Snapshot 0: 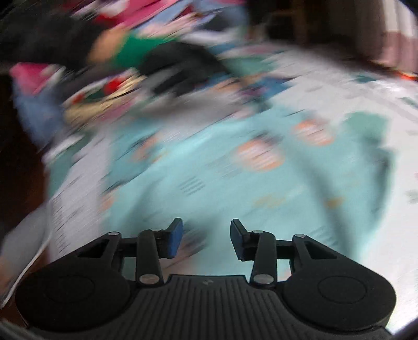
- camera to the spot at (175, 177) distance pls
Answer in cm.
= 28.9
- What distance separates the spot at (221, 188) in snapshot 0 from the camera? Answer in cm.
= 25.8
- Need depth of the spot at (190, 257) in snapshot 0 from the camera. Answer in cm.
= 19.8
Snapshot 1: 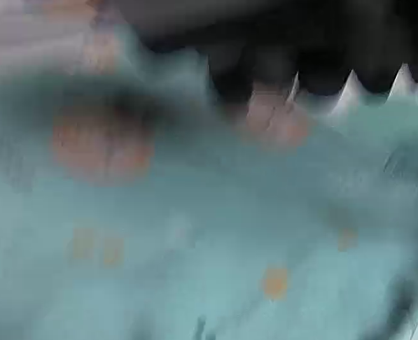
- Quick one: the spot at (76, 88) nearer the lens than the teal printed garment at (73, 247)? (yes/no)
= No
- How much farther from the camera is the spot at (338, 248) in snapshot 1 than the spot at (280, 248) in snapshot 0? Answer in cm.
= 15.9
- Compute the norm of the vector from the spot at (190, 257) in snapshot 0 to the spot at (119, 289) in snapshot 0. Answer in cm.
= 15.9
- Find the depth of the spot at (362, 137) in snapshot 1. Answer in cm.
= 34.7
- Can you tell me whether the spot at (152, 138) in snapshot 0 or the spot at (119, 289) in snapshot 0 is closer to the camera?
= spot at (119, 289) in snapshot 0
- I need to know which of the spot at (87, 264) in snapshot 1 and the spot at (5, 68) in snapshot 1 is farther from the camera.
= spot at (5, 68) in snapshot 1
